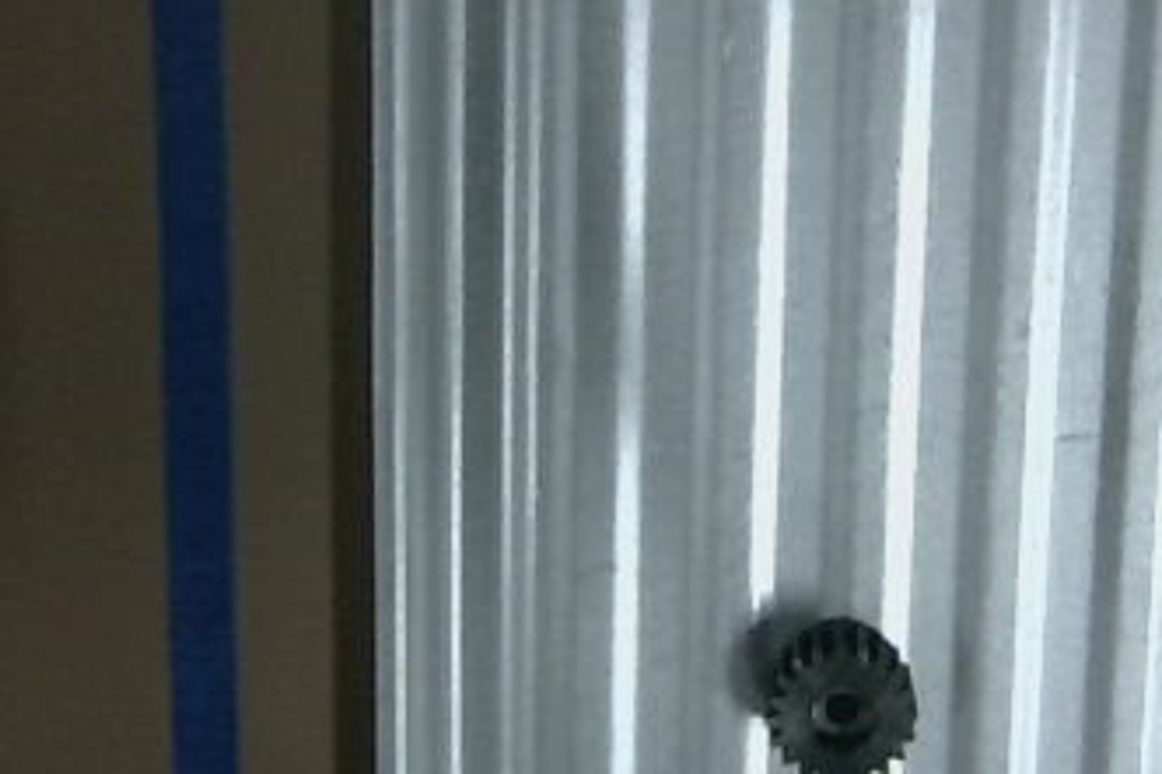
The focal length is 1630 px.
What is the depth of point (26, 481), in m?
0.238
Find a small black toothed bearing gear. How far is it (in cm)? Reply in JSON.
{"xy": [838, 702], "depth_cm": 23.7}
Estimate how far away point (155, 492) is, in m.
0.239
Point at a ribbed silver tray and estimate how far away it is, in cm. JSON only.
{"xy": [1111, 43], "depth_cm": 23.0}
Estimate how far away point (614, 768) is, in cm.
24.5
